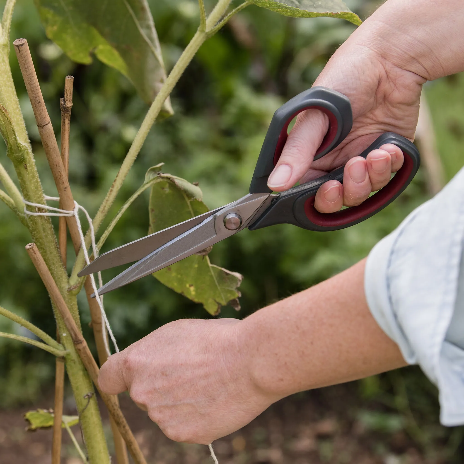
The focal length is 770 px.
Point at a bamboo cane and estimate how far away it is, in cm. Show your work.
Location: (46, 135)
Edge pixels: (18, 38), (78, 250)
Size in pixels = sqrt((78 - 18)^2 + (250 - 38)^2) = 220 px
True size: about 12.8 cm
Distance from the camera = focal length * true size / size in pixels = 770 * 12.8 / 220 = 44.8 cm
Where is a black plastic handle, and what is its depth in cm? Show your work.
Location: (347, 217)
Edge pixels: (251, 229), (420, 161)
Size in pixels = sqrt((420 - 251)^2 + (229 - 161)^2) = 182 px
True size: about 12.3 cm
Distance from the camera = focal length * true size / size in pixels = 770 * 12.3 / 182 = 52.0 cm
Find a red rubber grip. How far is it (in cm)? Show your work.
Location: (365, 205)
Edge pixels: (314, 223), (412, 170)
Size in pixels = sqrt((412 - 314)^2 + (223 - 170)^2) = 111 px
True size: about 7.6 cm
Distance from the camera = focal length * true size / size in pixels = 770 * 7.6 / 111 = 52.7 cm
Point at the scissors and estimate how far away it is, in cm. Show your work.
Location: (263, 198)
Edge pixels: (78, 274), (400, 135)
Size in pixels = sqrt((400 - 78)^2 + (274 - 135)^2) = 351 px
True size: about 23.0 cm
Distance from the camera = focal length * true size / size in pixels = 770 * 23.0 / 351 = 50.5 cm
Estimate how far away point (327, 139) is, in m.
0.503
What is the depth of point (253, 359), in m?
0.433
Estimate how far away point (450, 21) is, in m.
0.517
